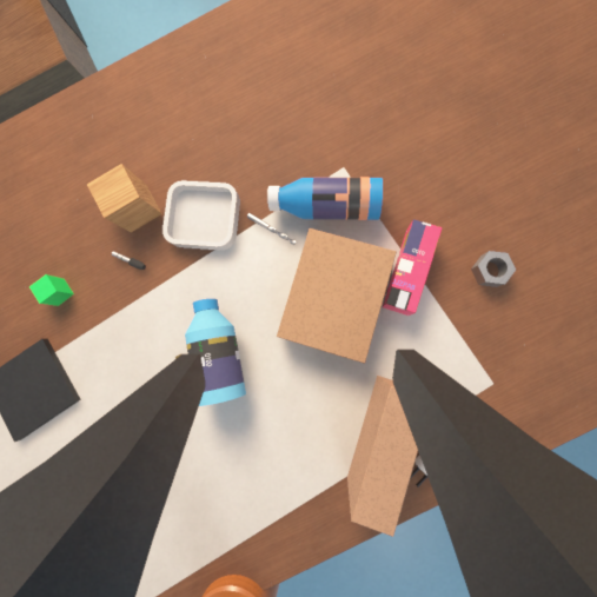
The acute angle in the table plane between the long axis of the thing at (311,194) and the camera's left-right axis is 3 degrees.
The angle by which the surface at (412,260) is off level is 0 degrees.
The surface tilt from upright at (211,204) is 90 degrees.
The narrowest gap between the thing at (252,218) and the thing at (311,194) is 1.8 cm.
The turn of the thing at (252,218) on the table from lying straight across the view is 32 degrees.
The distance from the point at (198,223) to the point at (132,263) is 10.4 cm.
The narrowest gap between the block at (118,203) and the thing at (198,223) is 1.5 cm.
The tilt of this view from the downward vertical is 11 degrees.
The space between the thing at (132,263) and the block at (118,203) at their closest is 3.3 cm.
